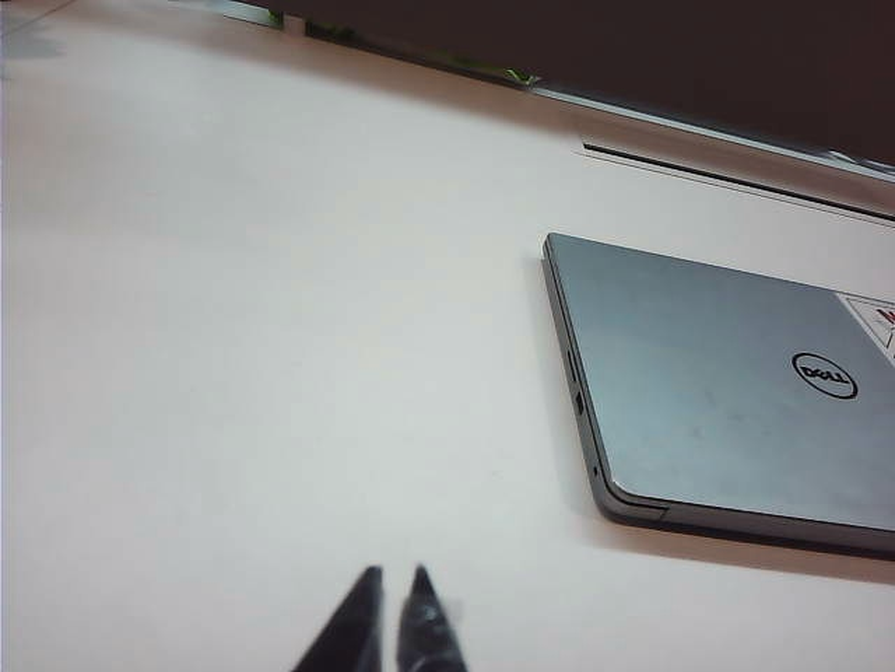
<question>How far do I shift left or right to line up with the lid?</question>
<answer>right by 14 centimetres</answer>
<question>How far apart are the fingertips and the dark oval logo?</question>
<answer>37 centimetres</answer>
